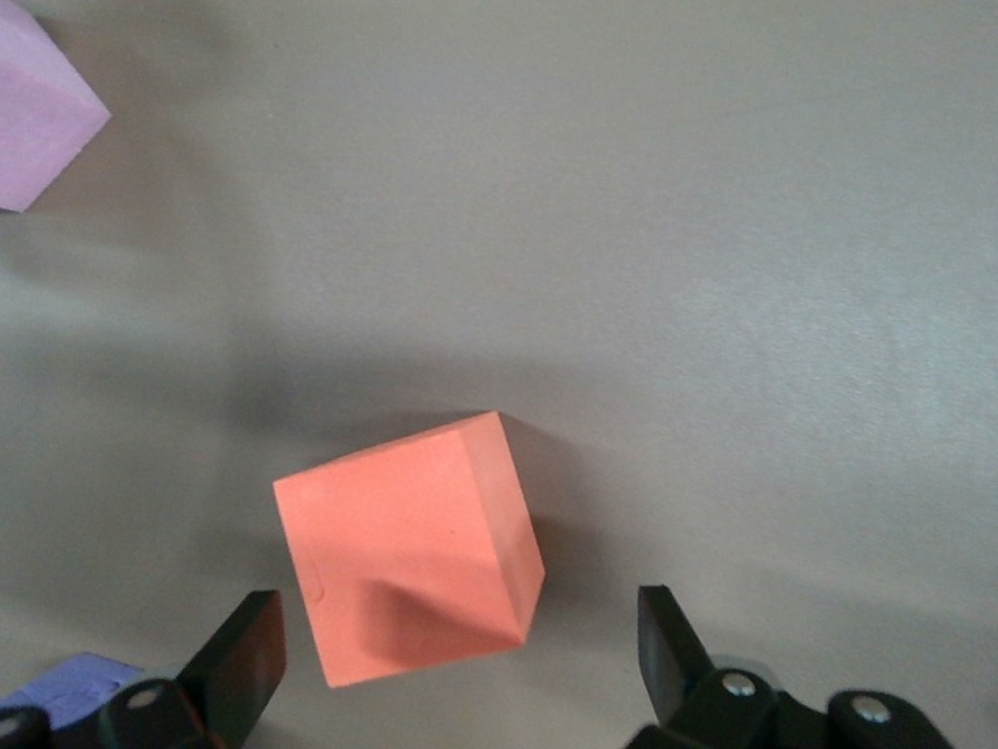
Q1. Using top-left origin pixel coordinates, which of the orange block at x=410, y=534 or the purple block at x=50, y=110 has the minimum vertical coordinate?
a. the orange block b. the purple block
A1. b. the purple block

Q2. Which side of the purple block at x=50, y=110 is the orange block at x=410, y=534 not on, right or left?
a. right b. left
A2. b. left

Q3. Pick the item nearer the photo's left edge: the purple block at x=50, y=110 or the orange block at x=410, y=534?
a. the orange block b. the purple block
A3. b. the purple block

